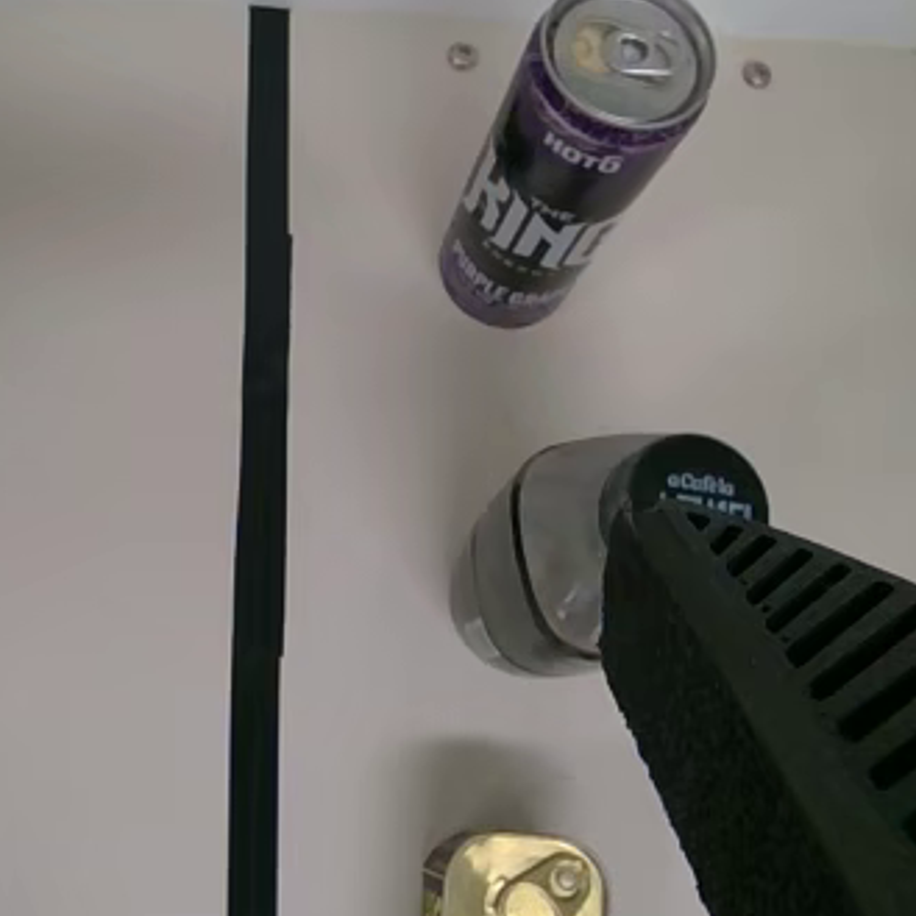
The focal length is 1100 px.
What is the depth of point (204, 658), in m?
0.419
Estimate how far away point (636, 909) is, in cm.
40.7
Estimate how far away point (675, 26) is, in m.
0.332
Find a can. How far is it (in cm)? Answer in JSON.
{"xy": [608, 90], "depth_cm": 32.5}
